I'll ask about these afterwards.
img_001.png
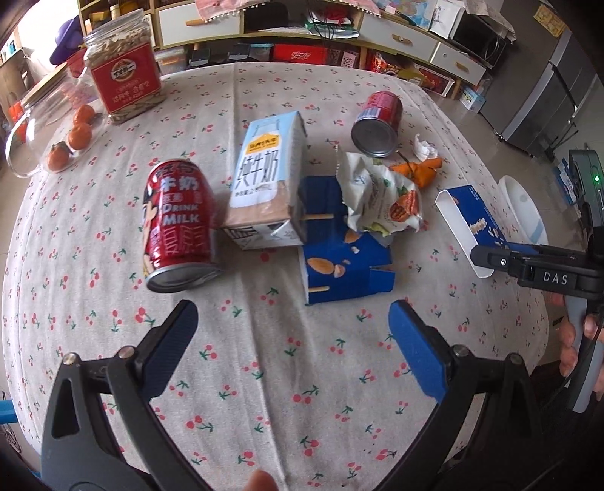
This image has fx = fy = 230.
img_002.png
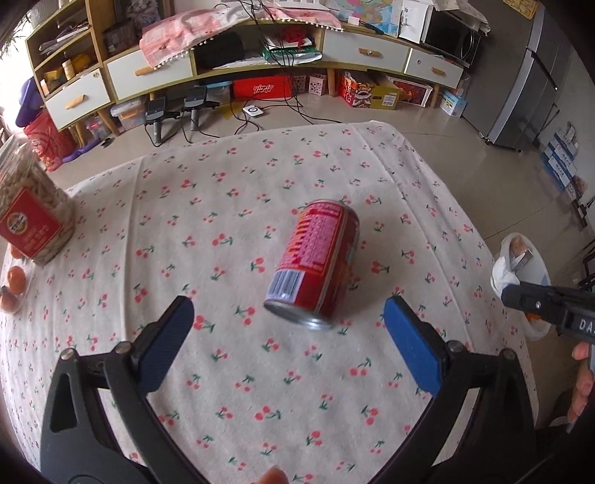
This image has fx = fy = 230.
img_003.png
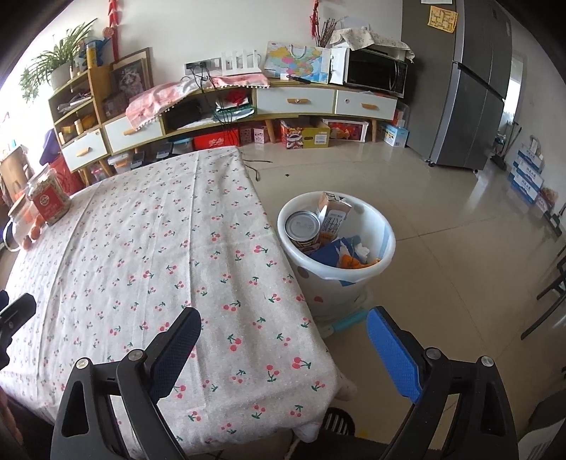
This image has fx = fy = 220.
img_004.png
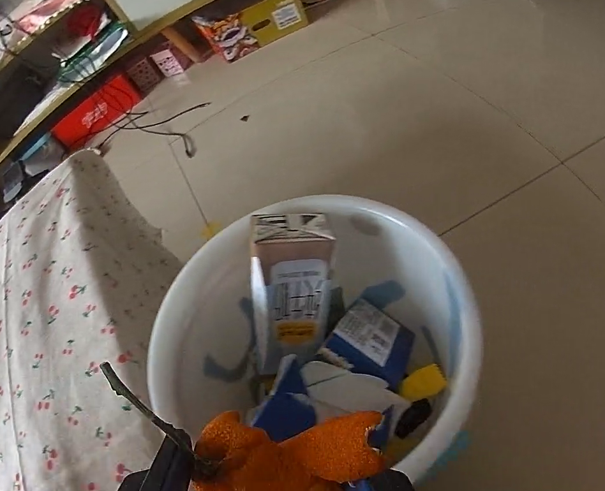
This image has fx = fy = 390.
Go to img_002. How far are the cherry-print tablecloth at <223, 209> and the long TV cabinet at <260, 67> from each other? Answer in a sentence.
The distance of the cherry-print tablecloth at <223, 209> from the long TV cabinet at <260, 67> is about 86.8 cm.

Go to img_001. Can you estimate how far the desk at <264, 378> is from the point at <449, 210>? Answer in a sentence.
A straight line from the point at <449, 210> to the desk at <264, 378> would be 22.5 cm long.

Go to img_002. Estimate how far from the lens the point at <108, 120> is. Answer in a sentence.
The estimated depth of the point at <108, 120> from the camera is 74.0 cm.

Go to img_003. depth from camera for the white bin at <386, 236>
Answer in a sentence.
Relative to the camera, the white bin at <386, 236> sits at a depth of 33.0 cm.

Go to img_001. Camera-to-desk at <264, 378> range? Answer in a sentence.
The z-distance from the camera to the desk at <264, 378> is 13.3 cm.

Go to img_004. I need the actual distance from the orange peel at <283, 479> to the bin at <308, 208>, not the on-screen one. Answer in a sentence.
The estimated distance from the bin at <308, 208> to the orange peel at <283, 479> is 18.5 cm.

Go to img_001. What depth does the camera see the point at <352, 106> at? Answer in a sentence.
The z-distance from the camera to the point at <352, 106> is 27.9 cm.

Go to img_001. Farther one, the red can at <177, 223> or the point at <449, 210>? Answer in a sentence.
Of the red can at <177, 223> and the point at <449, 210>, the more distant from the viewpoint is the point at <449, 210>.

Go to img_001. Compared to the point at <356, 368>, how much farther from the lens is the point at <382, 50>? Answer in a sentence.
The front-to-back separation from the point at <356, 368> back to the point at <382, 50> is 69.6 cm.

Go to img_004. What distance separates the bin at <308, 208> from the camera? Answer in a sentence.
The range from the camera to the bin at <308, 208> is 25.3 cm.

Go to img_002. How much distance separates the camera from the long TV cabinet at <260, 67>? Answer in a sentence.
The camera is separated from the long TV cabinet at <260, 67> by 76.8 cm.

